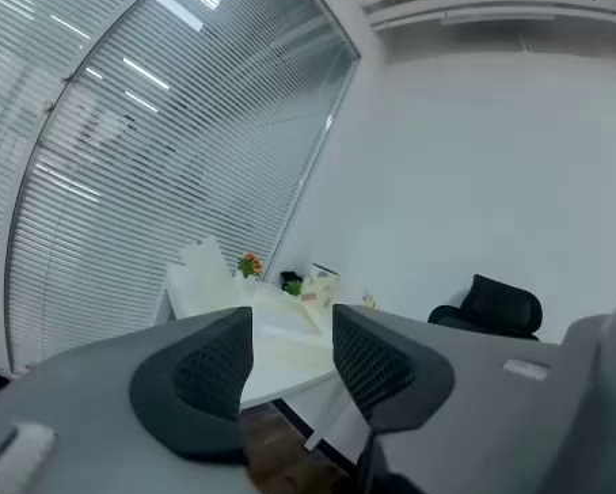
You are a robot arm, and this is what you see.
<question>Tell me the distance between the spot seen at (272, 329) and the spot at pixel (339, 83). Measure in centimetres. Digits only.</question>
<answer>136.7</answer>
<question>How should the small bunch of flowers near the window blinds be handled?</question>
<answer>It should be grasped gently near its base so that the petals are not crushed.</answer>
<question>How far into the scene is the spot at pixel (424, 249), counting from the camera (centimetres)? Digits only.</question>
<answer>90.6</answer>
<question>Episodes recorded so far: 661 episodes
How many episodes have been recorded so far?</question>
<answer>A total of 661 episodes have been recorded so far.</answer>
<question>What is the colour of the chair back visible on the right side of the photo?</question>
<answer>The chair back is black.</answer>
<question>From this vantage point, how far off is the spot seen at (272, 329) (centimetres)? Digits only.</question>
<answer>49.0</answer>
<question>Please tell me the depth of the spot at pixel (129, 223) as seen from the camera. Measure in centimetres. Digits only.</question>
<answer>54.9</answer>
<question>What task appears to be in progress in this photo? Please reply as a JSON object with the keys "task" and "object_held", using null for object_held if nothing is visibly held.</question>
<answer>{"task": "unclear; the open gripper is in an office-like room facing a white table", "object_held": null}</answer>
